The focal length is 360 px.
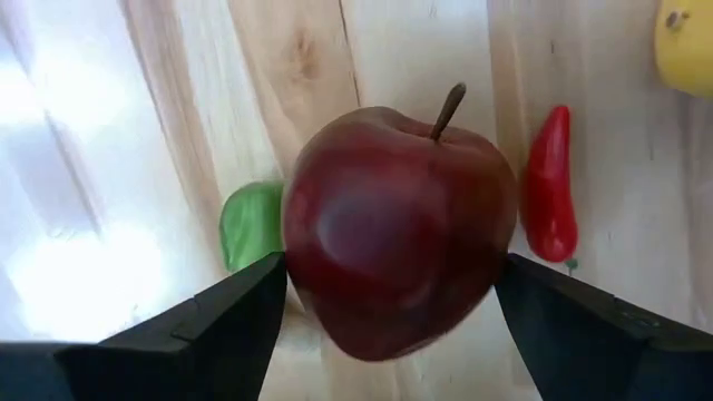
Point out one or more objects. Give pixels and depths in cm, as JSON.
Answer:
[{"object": "green fruit", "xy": [251, 223], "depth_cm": 13.1}, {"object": "dark red apple", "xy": [397, 223], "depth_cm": 7.8}, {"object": "red chili", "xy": [553, 191], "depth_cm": 11.9}]

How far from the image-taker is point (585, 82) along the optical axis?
0.12 meters

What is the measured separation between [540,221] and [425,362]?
8.5cm

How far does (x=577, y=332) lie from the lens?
72 mm

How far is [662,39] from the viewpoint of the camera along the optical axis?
0.09 meters

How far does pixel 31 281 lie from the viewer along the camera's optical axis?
193mm

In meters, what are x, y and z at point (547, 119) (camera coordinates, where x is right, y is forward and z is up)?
(0.063, 0.121, 0.028)

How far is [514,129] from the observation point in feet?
0.41

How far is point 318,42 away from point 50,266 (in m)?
0.18

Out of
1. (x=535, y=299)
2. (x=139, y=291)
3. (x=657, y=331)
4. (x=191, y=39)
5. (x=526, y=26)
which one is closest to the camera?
(x=657, y=331)

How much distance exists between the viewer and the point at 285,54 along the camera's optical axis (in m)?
0.13

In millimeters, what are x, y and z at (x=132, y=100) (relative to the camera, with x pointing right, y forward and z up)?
(-93, 146, 42)

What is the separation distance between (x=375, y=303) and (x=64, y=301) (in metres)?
0.20

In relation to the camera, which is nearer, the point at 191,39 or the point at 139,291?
the point at 191,39

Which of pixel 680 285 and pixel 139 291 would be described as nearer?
pixel 680 285

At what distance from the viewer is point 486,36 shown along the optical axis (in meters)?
0.12

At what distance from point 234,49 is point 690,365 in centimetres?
14.7

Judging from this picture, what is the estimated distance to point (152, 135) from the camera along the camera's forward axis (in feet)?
0.49
